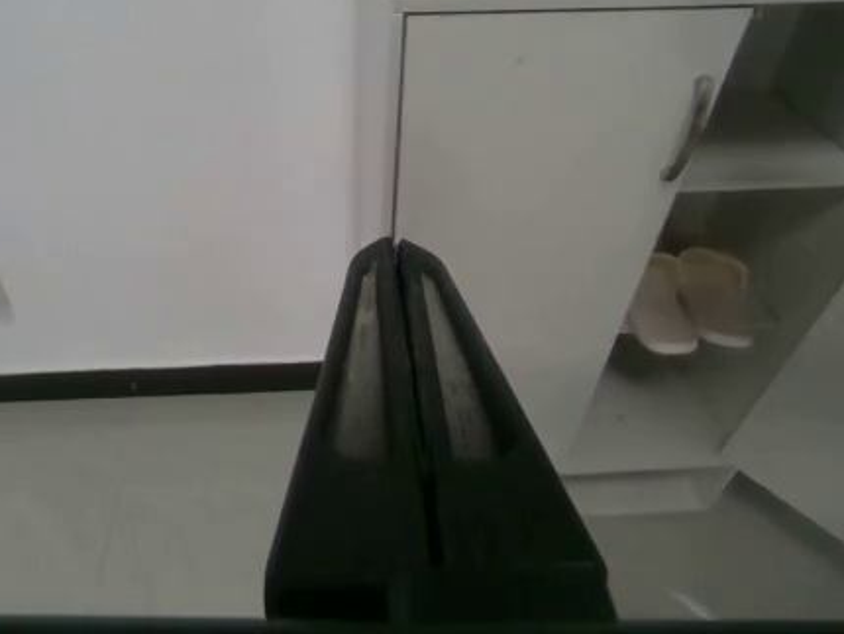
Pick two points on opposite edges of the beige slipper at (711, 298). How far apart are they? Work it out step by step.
True span ≈ 7.9 cm
Edge pixels: (682, 301), (745, 295)
Apparent span = √((745 − 682)² + (301 − 295)²) = 63 px
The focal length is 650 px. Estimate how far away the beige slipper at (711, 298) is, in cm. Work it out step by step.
Distance from the camera = focal length × true span / apparent span = 650 × 7.9 / 63 = 81.5 cm
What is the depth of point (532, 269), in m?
0.569
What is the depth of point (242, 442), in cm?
103.0
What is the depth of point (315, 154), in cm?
79.1
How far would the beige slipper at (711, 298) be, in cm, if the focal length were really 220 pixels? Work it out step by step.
Distance from the camera = focal length × true span / apparent span = 220 × 7.9 / 63 = 27.6 cm
